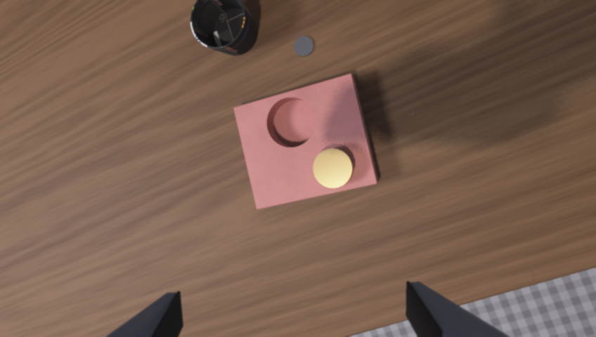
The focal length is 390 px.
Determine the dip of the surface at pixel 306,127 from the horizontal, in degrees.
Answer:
~0 deg
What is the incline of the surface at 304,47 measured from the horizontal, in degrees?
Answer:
~0 deg
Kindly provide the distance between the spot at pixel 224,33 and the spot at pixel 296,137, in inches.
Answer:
~5 inches
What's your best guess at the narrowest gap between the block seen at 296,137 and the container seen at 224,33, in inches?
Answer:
~2 inches
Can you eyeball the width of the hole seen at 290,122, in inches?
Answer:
~2 inches
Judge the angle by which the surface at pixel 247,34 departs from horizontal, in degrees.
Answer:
~85 deg
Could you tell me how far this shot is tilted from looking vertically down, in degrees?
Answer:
~15 deg
